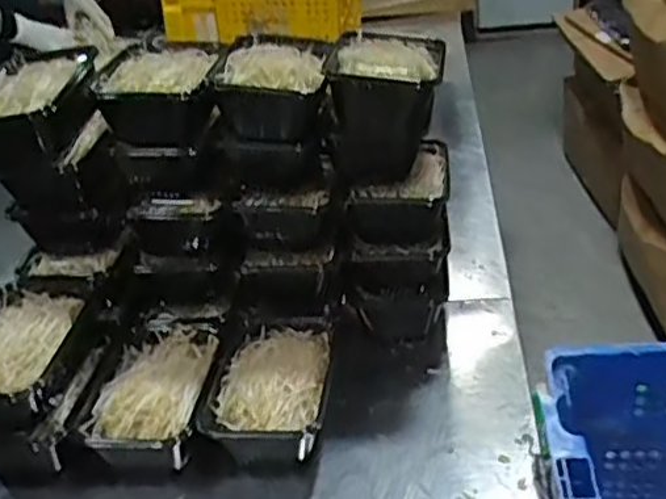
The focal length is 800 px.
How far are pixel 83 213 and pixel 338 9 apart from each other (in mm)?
690

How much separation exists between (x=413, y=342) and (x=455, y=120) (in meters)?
0.622

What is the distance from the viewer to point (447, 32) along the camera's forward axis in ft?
5.593

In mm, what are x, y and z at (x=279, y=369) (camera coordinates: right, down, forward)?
(-55, 124, 826)

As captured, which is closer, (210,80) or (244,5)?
(210,80)

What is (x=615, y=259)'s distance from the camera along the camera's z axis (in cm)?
250.8

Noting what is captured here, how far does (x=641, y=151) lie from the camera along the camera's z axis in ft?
6.676

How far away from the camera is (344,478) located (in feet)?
2.529

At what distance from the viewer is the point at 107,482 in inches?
32.27

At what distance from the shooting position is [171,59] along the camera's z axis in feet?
2.901

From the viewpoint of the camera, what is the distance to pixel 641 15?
176.2 cm

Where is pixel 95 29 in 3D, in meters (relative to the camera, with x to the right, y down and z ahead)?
(-0.575, -0.533, 1.965)

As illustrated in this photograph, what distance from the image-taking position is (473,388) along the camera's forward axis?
0.876 meters

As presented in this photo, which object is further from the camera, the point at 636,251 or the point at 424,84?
the point at 636,251

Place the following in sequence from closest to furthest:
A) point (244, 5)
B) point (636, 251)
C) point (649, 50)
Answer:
point (244, 5) → point (649, 50) → point (636, 251)

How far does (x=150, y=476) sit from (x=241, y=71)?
1.386 ft

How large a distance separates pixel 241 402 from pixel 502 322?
0.337m

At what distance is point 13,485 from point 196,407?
20.2 cm

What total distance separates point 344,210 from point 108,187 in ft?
0.854

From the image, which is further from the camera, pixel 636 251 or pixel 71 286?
pixel 636 251

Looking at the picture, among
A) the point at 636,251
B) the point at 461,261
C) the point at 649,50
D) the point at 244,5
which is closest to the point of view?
the point at 461,261

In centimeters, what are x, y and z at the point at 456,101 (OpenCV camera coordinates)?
(23.1, -27.7, 148.8)

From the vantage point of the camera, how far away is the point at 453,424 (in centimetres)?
82.9
